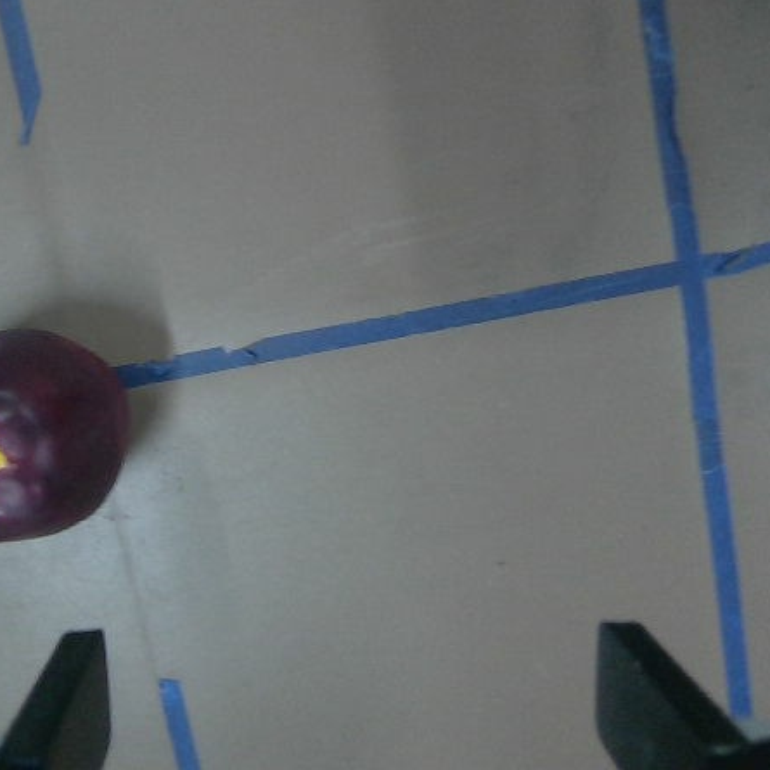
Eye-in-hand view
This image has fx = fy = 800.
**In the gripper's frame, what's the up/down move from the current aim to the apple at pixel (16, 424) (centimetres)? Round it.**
up: 2 cm

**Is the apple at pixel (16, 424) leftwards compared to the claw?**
yep

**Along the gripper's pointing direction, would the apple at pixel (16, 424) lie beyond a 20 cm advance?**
nope

